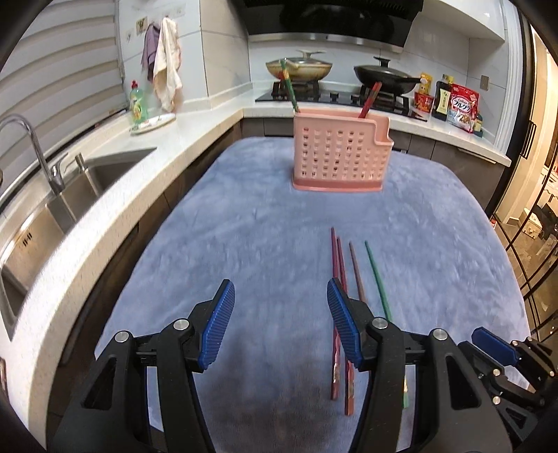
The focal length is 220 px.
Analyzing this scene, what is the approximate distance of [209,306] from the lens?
90 mm

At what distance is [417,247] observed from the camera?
11.55 inches

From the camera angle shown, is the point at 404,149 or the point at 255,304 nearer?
the point at 255,304

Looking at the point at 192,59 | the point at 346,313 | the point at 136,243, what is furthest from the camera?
the point at 192,59

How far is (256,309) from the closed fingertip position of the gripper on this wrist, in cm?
12.4

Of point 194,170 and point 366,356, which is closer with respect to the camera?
point 366,356

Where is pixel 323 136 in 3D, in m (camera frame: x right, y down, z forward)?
(0.071, -0.148, 0.327)

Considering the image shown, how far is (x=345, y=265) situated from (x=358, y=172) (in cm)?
18.9

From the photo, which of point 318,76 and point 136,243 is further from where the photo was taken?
point 318,76

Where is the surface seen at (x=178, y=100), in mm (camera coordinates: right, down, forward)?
(-436, -537, 731)

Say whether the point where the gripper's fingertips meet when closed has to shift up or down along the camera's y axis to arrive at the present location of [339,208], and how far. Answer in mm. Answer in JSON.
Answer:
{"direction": "up", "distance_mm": 66}

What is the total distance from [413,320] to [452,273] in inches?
4.76

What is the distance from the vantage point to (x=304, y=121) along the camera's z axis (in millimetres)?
315

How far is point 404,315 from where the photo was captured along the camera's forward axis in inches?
8.57

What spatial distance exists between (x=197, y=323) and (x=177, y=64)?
94.9 centimetres

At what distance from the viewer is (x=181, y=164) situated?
437 millimetres

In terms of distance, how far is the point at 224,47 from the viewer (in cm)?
72.2

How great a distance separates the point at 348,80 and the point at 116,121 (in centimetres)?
128.9

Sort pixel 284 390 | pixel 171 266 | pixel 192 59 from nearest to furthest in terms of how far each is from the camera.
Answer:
pixel 284 390 < pixel 171 266 < pixel 192 59

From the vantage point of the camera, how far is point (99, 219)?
10.59 inches

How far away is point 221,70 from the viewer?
2.491 feet

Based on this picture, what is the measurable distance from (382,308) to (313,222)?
16.9 centimetres

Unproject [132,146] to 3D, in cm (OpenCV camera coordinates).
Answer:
(-47.2, -25.5, 53.2)

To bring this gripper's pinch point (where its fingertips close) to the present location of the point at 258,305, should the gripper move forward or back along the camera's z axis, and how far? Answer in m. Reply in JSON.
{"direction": "forward", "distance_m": 0.108}

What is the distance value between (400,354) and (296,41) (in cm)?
142.1

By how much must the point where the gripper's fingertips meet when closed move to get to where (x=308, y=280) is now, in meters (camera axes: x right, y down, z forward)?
(0.036, 0.034, 0.132)

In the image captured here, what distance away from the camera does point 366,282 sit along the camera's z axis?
25.8cm
